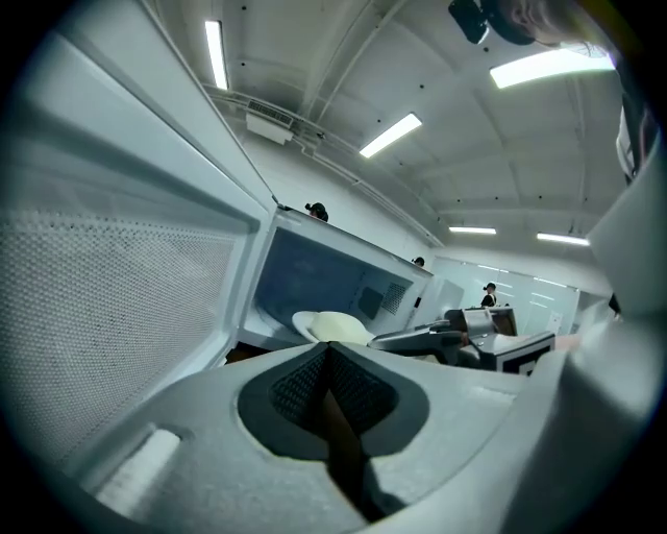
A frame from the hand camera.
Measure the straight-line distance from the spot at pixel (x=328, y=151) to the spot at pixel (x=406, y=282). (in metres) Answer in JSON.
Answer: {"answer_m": 3.647}
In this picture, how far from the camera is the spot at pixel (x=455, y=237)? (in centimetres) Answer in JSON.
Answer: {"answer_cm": 443.7}
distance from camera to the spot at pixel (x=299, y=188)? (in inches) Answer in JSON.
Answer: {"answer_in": 126.0}
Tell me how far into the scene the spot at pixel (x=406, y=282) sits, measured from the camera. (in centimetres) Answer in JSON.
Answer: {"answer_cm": 31.9}
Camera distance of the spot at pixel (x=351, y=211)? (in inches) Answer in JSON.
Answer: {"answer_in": 145.4}
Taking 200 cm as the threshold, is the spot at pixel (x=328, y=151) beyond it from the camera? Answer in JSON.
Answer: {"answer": true}
